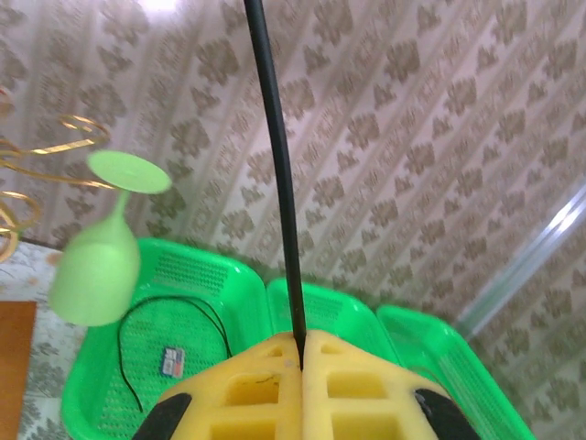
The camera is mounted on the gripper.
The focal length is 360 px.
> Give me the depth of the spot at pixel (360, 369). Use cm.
7.2 centimeters
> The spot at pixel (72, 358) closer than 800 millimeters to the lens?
Yes
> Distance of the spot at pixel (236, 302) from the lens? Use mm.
713 millimeters
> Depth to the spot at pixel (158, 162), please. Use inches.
24.8 inches
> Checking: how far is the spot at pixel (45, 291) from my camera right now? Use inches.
22.7 inches
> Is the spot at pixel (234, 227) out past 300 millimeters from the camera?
Yes
